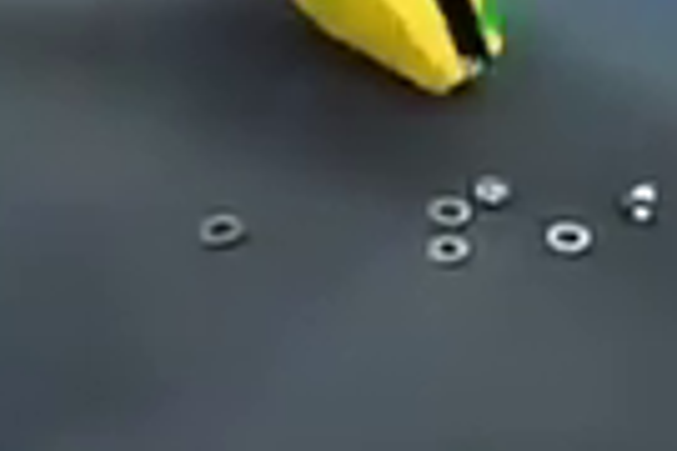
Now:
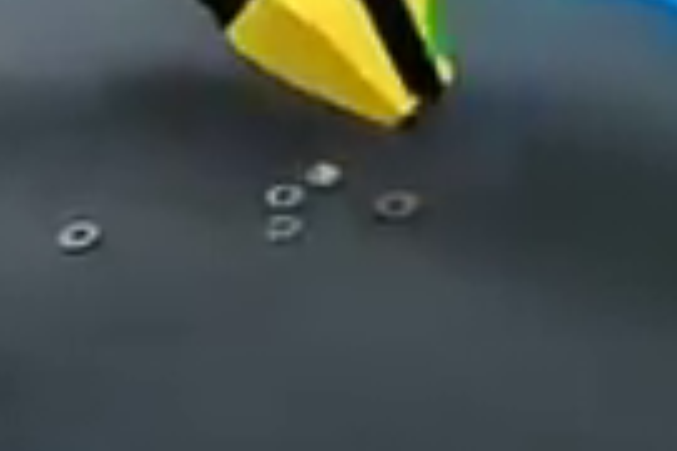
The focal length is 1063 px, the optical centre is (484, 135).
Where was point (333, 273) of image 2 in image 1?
[485, 301]
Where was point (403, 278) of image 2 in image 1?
[561, 317]
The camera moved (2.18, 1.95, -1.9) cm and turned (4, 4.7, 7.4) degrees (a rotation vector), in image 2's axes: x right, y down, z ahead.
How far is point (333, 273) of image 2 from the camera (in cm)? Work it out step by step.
Match in image 1: (485, 301)
Lens distortion: small
With the camera's turn undone = (485, 301) rotated by (-4, -4.7, -7.4) degrees = (424, 382)
Parallax in y = 382 − 273 = 109 px
Pixels from centre = 382 − 135 = 247 px
Depth = (focal length × move down − pixels from centre × move ahead) ÷ parallax = (1063 × 1.95 − 247 × (-1.9)) ÷ 109 = (2072.85 − (-469.3)) ÷ 109 = 2542.15 ÷ 109 = 23.3 cm
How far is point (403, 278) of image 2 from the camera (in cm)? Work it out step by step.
Match in image 1: (561, 317)
Lens distortion: small
With the camera's turn undone = (561, 317) rotated by (-4, -4.7, -7.4) degrees = (502, 388)
Parallax in y = 388 − 278 = 110 px
Pixels from centre = 388 − 135 = 253 px
Depth = (focal length × move down − pixels from centre × move ahead) ÷ parallax = (1063 × 1.95 − 253 × (-1.9)) ÷ 110 = (2072.85 − (-480.7)) ÷ 110 = 2553.55 ÷ 110 = 23.2 cm
